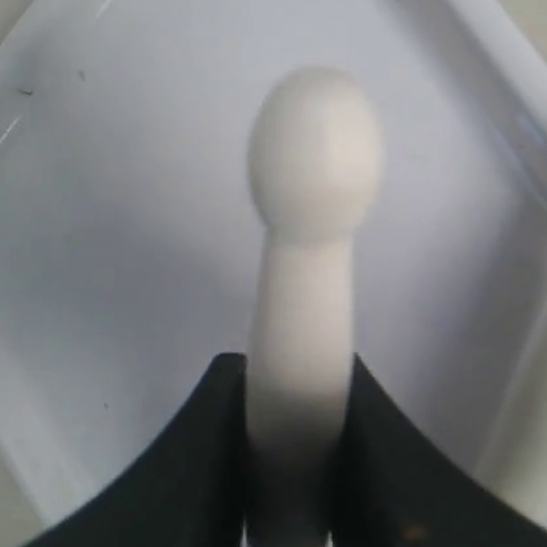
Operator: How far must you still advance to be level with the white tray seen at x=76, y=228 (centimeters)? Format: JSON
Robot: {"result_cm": 8.2}
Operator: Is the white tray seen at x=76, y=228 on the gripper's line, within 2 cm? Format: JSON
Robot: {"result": false}
